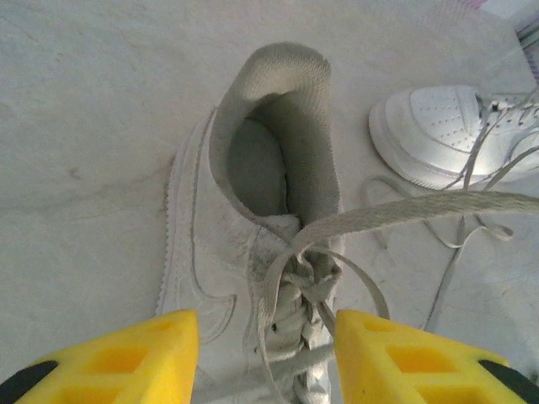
Distance the end effector must still advance to come level with the shoe at pixel <427, 130> (cm)? Tell me briefly.
Answer:
23.6 centimetres forward.
From the wrist camera, does the shoe at pixel <427, 130> show up left or right of the gripper? Tell me briefly.
Answer:
I'm going with right.
